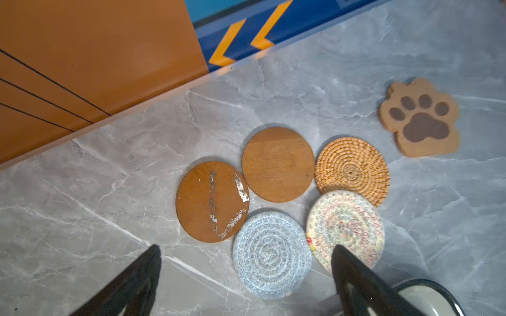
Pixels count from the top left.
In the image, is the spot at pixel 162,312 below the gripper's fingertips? Yes
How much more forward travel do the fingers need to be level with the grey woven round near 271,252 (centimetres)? About 10.4 cm
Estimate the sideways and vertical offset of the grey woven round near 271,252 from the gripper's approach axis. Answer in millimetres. Right 37 mm; down 140 mm
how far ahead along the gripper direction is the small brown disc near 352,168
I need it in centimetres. About 16.7 cm
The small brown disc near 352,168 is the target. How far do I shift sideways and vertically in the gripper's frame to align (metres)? Right 0.162 m; down 0.049 m
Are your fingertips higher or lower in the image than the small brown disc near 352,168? Lower
